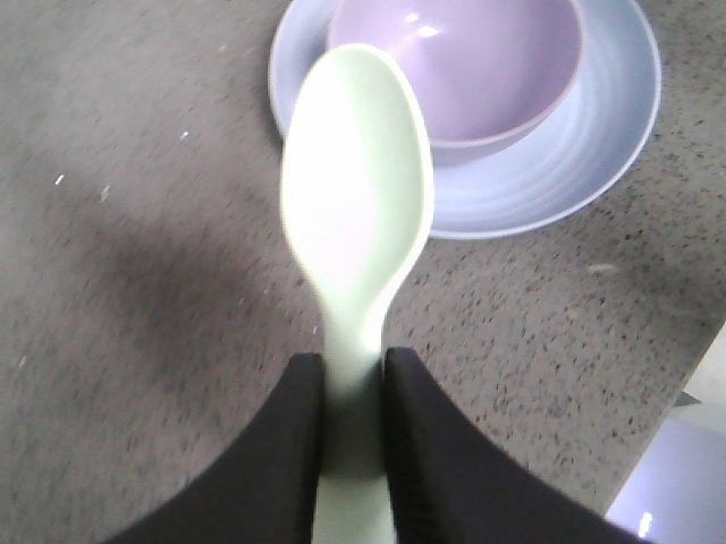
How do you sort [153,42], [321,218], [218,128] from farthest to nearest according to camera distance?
[153,42] > [218,128] > [321,218]

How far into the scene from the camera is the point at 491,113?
33.6 cm

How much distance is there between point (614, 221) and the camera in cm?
32.0

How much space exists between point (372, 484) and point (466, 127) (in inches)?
10.39

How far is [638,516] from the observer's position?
0.267 meters

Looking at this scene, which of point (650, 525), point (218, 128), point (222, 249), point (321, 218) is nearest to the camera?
point (321, 218)

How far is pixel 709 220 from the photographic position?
1.038ft

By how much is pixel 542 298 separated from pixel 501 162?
82 millimetres

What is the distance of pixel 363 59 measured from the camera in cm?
11.6

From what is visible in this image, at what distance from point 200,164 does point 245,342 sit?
12.0 centimetres

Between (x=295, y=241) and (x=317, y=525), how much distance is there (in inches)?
2.21

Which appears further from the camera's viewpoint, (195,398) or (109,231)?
(109,231)

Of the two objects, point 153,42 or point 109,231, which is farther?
point 153,42

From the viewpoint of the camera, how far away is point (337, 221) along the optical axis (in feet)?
0.396

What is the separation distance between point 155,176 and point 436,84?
18.4 centimetres

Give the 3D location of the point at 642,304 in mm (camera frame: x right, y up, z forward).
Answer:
(158, -30, 302)

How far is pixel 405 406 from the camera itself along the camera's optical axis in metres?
0.093

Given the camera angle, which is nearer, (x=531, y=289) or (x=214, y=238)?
(x=531, y=289)

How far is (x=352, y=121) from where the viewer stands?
4.70 inches

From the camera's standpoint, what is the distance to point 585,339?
296 mm

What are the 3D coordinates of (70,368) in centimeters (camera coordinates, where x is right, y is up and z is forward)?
(-15.2, -6.6, 31.1)

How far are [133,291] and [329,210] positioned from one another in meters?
0.239

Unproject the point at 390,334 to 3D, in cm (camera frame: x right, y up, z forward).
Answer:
(2.3, -4.7, 30.4)
